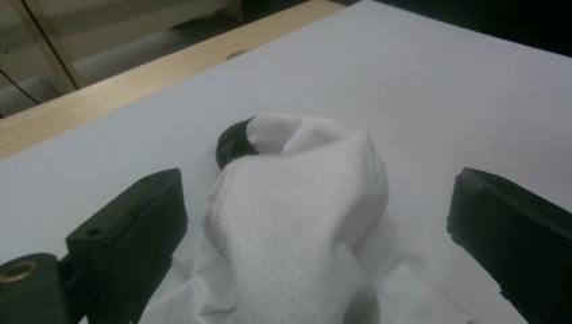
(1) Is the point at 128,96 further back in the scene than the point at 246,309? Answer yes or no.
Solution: Yes
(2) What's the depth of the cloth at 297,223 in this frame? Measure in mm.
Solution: 71 mm
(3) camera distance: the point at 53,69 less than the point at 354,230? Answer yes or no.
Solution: No
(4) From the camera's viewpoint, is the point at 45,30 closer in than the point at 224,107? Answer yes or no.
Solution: No
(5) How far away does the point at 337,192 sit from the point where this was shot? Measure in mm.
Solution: 75 mm
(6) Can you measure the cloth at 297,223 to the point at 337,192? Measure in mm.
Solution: 13 mm
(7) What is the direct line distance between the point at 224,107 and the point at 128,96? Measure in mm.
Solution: 127 mm
